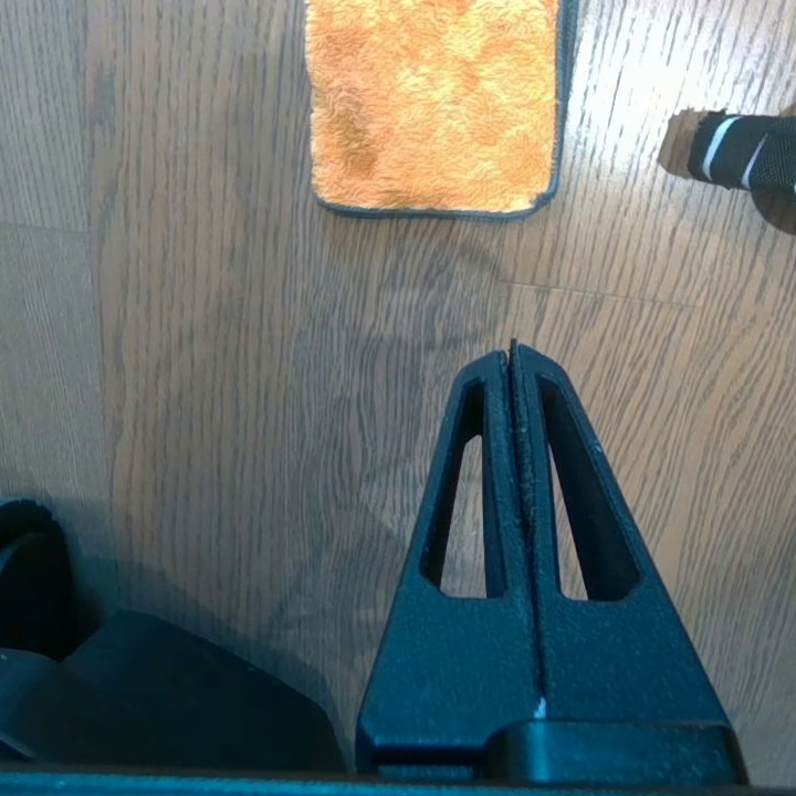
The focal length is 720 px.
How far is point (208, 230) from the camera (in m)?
0.418
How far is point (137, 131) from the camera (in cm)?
40.0
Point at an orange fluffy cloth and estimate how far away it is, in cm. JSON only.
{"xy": [436, 70], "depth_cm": 37.0}
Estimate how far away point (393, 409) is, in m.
0.453
